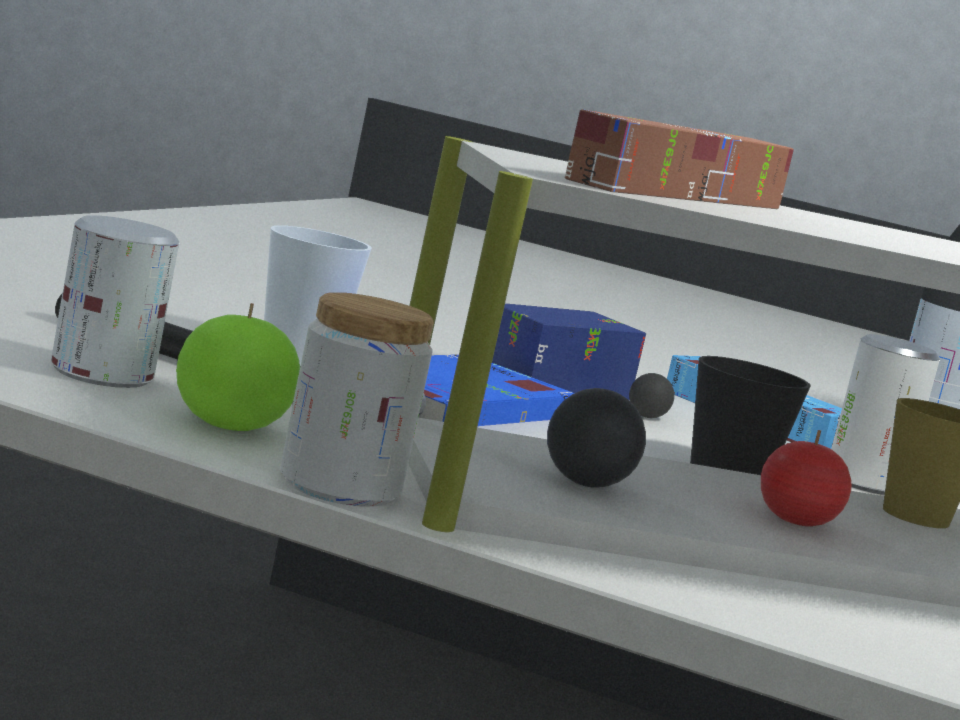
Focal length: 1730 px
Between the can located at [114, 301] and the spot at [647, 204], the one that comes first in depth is the spot at [647, 204].
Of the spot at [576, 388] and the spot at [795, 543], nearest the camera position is the spot at [795, 543].
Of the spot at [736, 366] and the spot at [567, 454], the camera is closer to the spot at [567, 454].
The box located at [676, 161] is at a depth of 1.095 meters.
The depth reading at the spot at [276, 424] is 1.217 meters.
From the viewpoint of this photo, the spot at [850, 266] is 1.069 meters away.
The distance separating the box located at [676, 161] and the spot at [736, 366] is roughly 0.340 meters.
